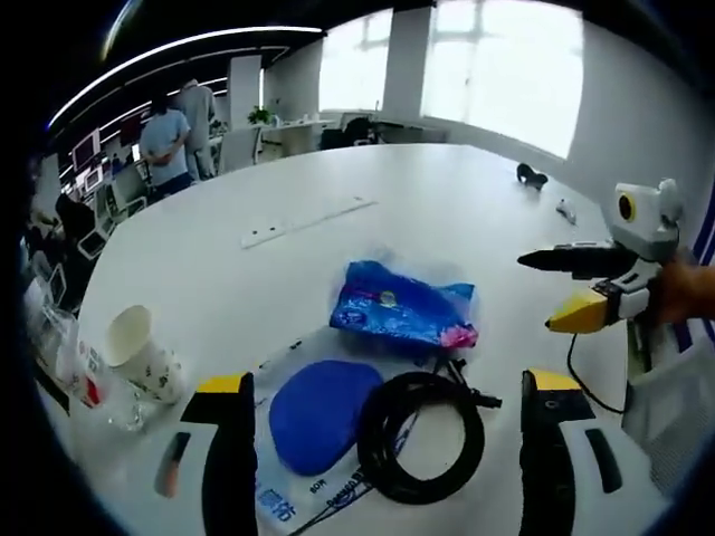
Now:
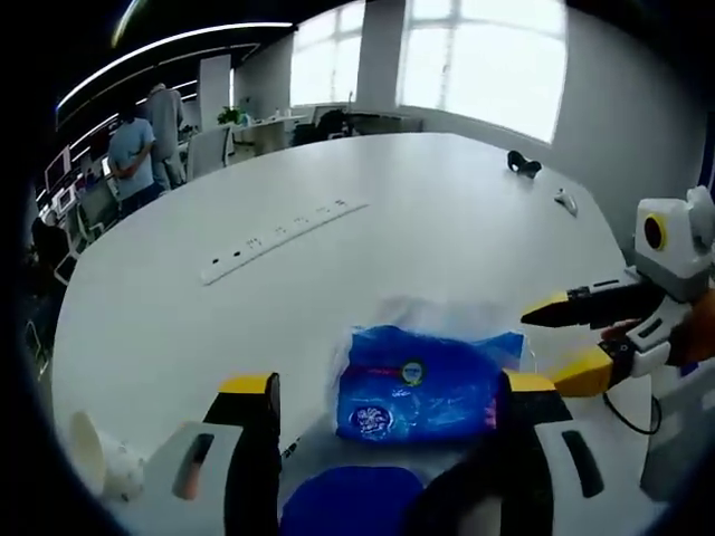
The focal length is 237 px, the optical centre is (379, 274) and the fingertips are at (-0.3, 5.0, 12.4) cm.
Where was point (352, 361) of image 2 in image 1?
[348, 280]
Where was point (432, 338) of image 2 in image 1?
[404, 277]
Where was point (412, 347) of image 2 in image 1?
[390, 281]
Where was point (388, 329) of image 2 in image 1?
[373, 264]
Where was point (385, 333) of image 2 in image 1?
[371, 265]
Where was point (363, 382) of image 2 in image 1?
[353, 297]
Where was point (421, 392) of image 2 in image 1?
[392, 311]
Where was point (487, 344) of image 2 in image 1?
[445, 289]
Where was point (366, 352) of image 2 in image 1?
[357, 276]
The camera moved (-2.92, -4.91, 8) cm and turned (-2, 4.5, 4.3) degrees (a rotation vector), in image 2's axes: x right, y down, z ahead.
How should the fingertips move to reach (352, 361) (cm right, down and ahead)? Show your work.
Same point in image 1: (348, 280)
Lens distortion: small
Without the rotation = (348, 280) rotated by (2, -4.5, -4.3) degrees = (329, 275)
Shift in y = 275 - 361 = -86 px
Pixels from centre = 275 - 274 = 1 px
Depth = (focal length * move down - pixels from centre * move ahead) / shift = (237 * (-4.91) - 1 * 8) / (-86) = (-1163.67 - 8) / (-86) = -1171.67 / (-86) = 13.6 cm
Right of the camera ≈ -1.6 cm
Down from the camera ≈ 5.2 cm
From the fingertips = (right, down, depth) - fingertips = (-1.6, 5.2, 13.6) - (-0.3, 5.0, 12.4) = (-1.3, 0.2, 1.2) cm
Between the fingers? maybe
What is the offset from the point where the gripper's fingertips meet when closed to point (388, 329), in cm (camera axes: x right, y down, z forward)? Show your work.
Same point in image 1: (373, 264)
Lens distortion: small
Without the rotation = (373, 264) rotated by (2, -4.5, -4.3) degrees = (353, 257)
Shift in y = 257 - 329 = -72 px
Pixels from centre = 257 - 274 = -17 px
Depth = (focal length * move down - pixels from centre * move ahead) / shift = (237 * (-4.91) - (-17) * 8) / (-72) = (-1163.67 - (-136)) / (-72) = -1027.67 / (-72) = 14.3 cm
Right of the camera = (x - centre x) * depth / focal length = (388 - 379) * 14.3 / 237 = 0.5 cm
Down from the camera = (y - centre y) * depth / focal length = (329 - 274) * 14.3 / 237 = 3.3 cm
From the fingertips = (right, down, depth) - fingertips = (0.5, 3.3, 14.3) - (-0.3, 5.0, 12.4) = (0.8, -1.7, 1.9) cm
Between the fingers? no
